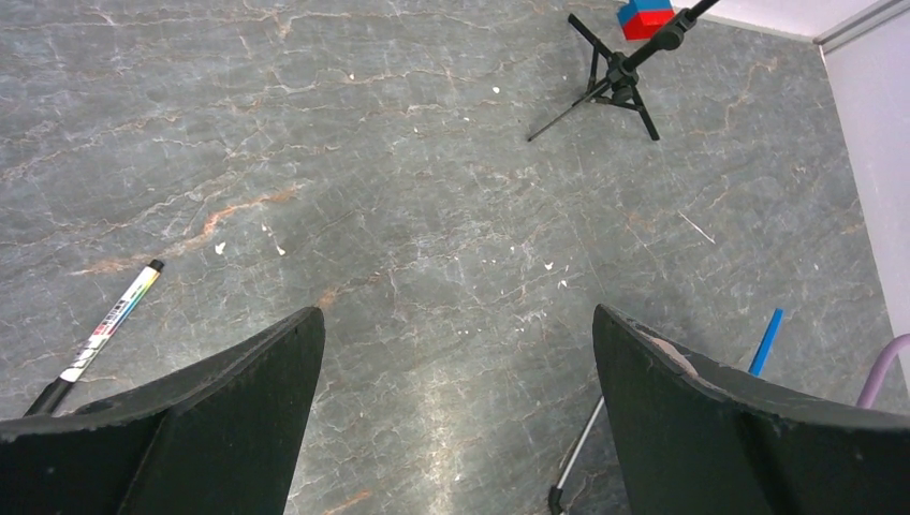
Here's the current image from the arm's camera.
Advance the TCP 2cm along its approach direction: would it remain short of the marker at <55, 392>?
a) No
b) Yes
b

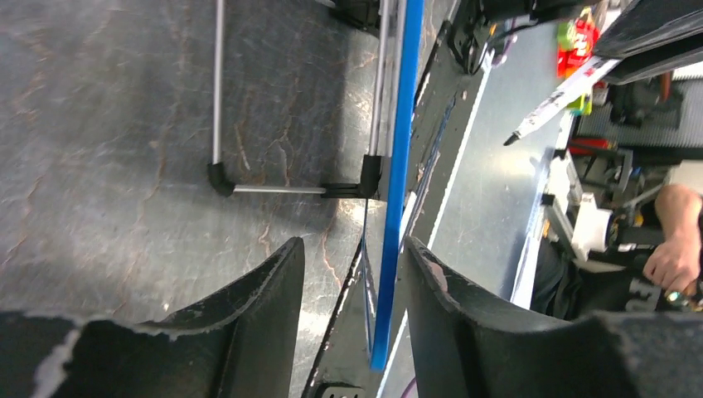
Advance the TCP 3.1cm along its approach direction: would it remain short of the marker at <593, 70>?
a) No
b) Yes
b

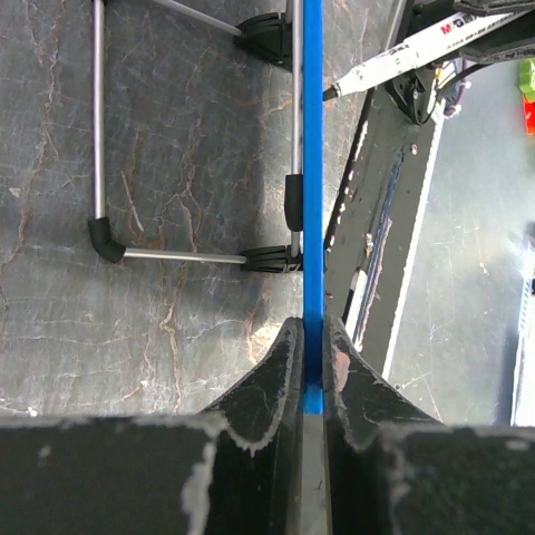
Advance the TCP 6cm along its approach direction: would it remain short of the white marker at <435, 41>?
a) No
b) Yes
b

